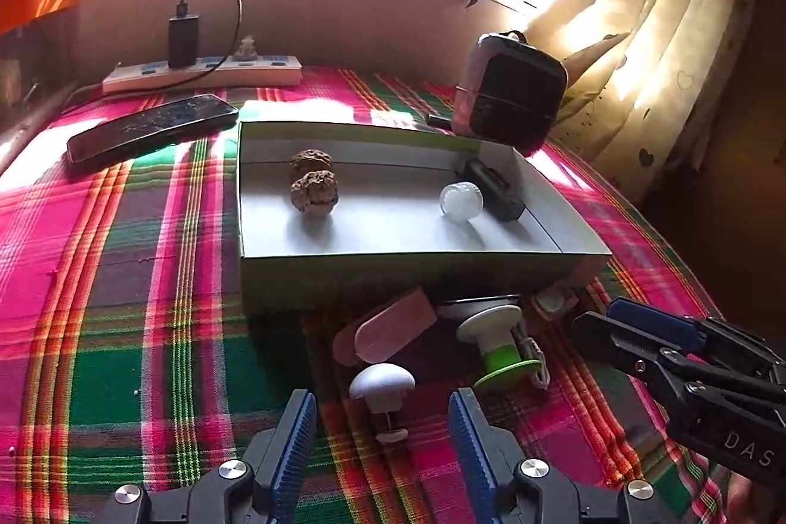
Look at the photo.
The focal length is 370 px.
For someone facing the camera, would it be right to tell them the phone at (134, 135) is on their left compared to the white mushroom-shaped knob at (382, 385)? No.
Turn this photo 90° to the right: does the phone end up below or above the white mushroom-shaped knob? Above.
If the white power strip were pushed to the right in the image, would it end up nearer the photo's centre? Yes.
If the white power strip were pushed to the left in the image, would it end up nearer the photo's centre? No.
